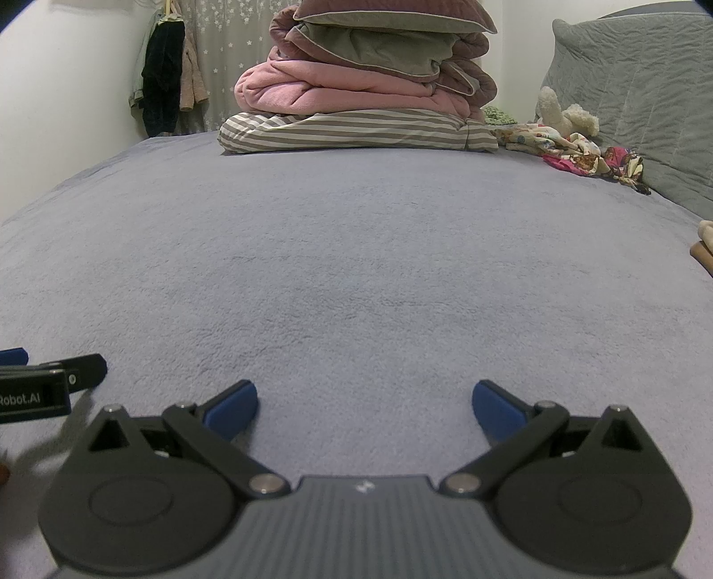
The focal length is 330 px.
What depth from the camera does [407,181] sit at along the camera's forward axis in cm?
42.8

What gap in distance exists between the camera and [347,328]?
0.18m

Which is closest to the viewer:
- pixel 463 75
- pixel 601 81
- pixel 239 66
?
pixel 463 75

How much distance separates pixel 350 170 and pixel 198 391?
418 millimetres

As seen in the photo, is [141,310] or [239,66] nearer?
[141,310]

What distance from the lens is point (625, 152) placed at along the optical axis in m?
0.62

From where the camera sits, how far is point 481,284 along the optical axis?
0.22 metres

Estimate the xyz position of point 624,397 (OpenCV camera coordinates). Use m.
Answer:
(0.139, 0.049, 0.131)

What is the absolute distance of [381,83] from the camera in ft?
2.06

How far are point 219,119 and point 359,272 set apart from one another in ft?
8.30

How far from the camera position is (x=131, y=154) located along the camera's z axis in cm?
105.2

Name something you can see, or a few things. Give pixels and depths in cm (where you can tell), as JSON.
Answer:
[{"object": "plush toy", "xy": [566, 116], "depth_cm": 75.7}, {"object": "grey quilted headboard cushion", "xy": [646, 98]}]

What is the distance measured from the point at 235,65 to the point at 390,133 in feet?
6.79

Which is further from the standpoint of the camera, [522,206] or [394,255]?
[522,206]

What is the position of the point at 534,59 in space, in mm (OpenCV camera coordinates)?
(1143, -1654, 1541)

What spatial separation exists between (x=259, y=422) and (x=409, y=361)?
0.08m

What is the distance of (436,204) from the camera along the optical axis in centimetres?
35.4

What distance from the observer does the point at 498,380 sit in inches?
5.93
